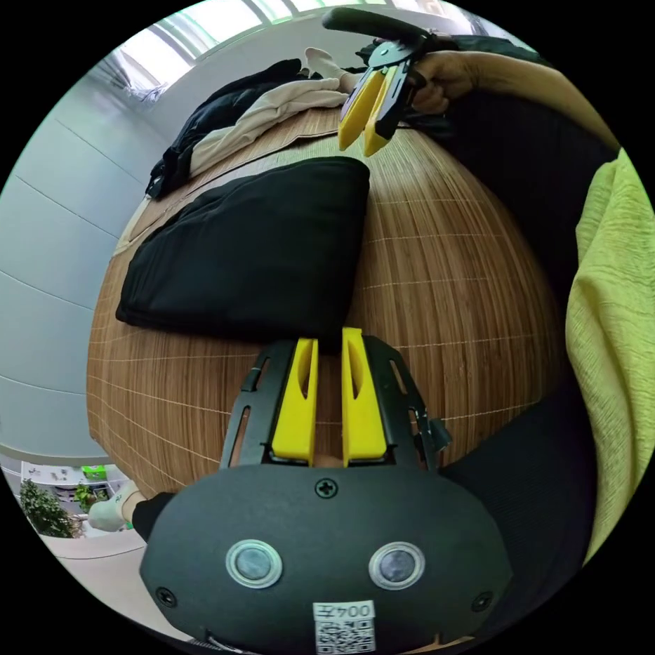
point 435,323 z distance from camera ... 17.3 cm
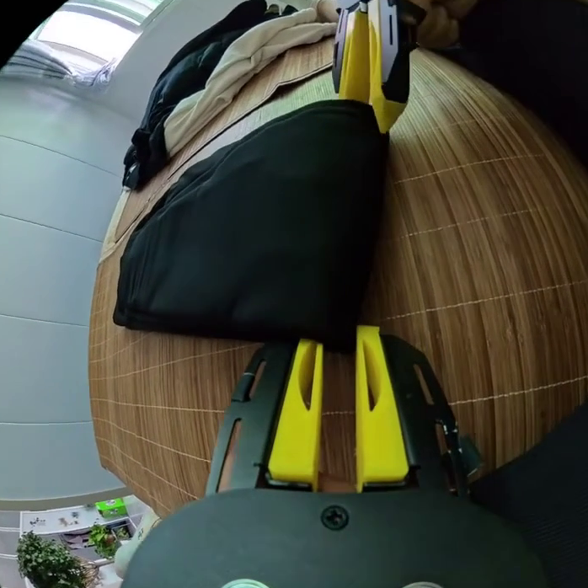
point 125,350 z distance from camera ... 49.5 cm
